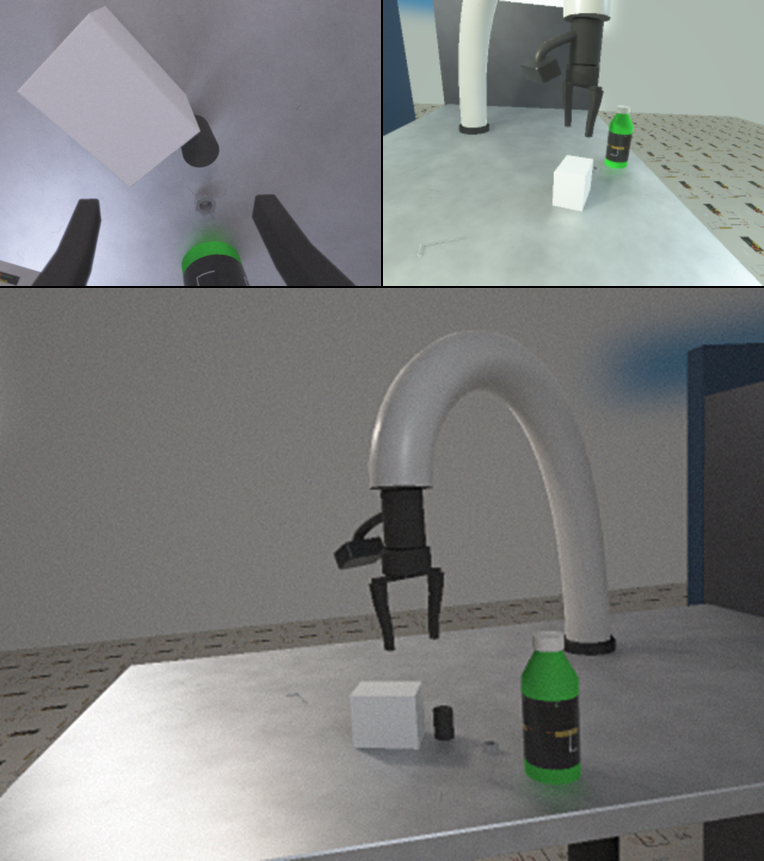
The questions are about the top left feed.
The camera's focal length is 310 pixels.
What is the fingertip distance to the nut at column 206, row 207?
A: 8.1 centimeters
B: 14.7 centimeters
B
how far ahead of the gripper tips is the cylinder at column 201, row 146 along its axis
A: 4.1 centimeters
B: 8.1 centimeters
B
side-to-side offset of the cylinder at column 201, row 146 from fingertips
A: left 2.3 centimeters
B: right 2.3 centimeters
B
